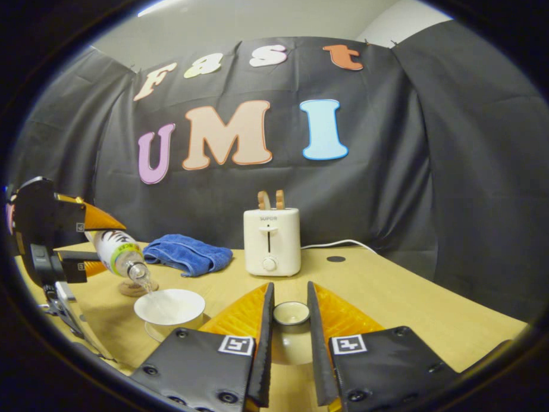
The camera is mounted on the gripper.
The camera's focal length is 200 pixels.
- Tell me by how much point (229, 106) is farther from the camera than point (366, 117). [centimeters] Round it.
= 12
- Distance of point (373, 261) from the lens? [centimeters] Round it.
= 47
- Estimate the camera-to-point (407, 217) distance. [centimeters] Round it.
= 56
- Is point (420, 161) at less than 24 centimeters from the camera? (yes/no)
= No.
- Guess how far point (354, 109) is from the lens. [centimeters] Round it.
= 64
